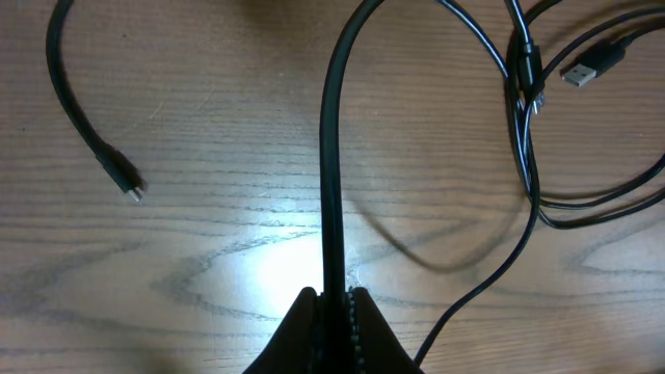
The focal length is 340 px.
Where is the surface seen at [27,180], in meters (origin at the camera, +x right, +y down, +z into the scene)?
(-0.168, -0.004, 0.182)

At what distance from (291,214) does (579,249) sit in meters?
0.235

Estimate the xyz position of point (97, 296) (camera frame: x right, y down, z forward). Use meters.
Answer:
(-0.151, 0.069, 0.212)

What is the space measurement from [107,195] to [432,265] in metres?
0.218

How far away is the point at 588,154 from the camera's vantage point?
24.1 cm

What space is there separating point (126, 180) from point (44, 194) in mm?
46

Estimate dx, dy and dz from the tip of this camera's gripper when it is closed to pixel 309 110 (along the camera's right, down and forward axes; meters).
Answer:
(-0.014, -0.078, 0.101)

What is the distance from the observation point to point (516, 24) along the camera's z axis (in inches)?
7.85

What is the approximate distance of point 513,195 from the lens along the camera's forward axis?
242 millimetres

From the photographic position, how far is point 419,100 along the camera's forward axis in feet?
0.675

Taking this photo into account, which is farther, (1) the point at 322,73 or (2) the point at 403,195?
(2) the point at 403,195

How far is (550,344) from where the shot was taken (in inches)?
11.97

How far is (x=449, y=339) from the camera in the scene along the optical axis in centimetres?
28.0

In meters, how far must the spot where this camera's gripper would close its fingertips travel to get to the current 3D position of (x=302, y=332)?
0.028

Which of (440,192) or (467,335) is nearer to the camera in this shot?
(440,192)

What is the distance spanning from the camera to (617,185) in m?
0.256

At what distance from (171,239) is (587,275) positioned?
327 millimetres

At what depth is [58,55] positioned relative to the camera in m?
0.165

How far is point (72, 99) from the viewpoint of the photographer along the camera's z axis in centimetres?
17.2

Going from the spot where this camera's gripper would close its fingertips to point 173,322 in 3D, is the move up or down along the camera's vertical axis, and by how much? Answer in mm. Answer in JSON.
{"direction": "down", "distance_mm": 58}

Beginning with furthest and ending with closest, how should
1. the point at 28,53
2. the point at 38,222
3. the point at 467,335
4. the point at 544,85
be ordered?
1. the point at 467,335
2. the point at 544,85
3. the point at 38,222
4. the point at 28,53

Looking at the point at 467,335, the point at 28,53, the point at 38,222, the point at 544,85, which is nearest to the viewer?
the point at 28,53

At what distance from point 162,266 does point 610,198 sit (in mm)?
329

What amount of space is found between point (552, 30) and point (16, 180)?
321 millimetres

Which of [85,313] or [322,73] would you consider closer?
[322,73]

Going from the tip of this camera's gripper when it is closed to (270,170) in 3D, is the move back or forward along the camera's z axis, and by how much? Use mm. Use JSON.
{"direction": "forward", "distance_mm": 109}

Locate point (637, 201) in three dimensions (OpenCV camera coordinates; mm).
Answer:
(240, 11, 265)
